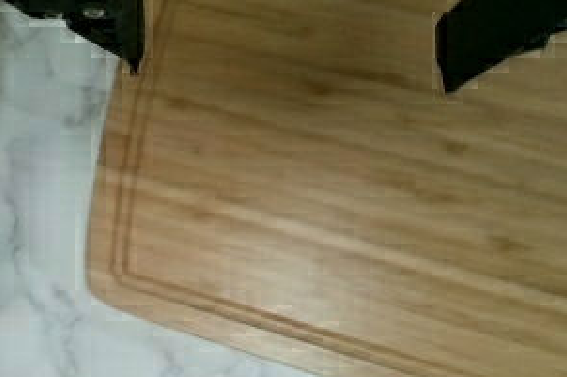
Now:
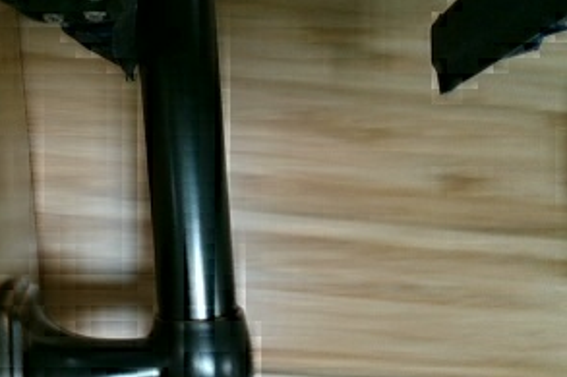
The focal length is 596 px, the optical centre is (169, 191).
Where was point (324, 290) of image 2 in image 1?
[383, 302]
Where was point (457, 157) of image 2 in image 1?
[505, 224]
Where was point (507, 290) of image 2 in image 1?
[533, 334]
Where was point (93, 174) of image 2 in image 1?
[232, 189]
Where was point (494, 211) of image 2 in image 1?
[530, 271]
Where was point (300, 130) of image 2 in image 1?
[384, 184]
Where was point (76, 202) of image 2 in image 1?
[218, 205]
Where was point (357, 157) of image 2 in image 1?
[424, 210]
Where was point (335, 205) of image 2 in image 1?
[402, 242]
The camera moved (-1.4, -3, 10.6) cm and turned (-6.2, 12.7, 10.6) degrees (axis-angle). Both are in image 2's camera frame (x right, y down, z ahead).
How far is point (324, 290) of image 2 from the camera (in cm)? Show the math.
Same point in image 1: (383, 302)
Lens distortion: small
Without the rotation = (383, 302) rotated by (6.2, -12.7, -10.6) degrees = (251, 206)
Shift in y = 206 − 290 = -84 px
Pixels from centre = 206 − 191 = 15 px
Depth = (focal length × move down − pixels from centre × move ahead) ÷ shift = (596 × (-3) − 15 × 10.6) ÷ (-84) = (-1788 − 159) ÷ (-84) = -1947 ÷ (-84) = 23.2 cm
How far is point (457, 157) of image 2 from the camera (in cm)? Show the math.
Same point in image 1: (505, 224)
Lens distortion: small
Without the rotation = (505, 224) rotated by (6.2, -12.7, -10.6) degrees = (344, 114)
Shift in x = 344 − 457 = -113 px
Pixels from centre = 344 − 169 = 175 px
Depth = (focal length × move right − pixels from centre × move ahead) ÷ shift = (596 × (-1.4) − 175 × 10.6) ÷ (-113) = (-834.4 − 1855) ÷ (-113) = -2689.4 ÷ (-113) = 23.8 cm
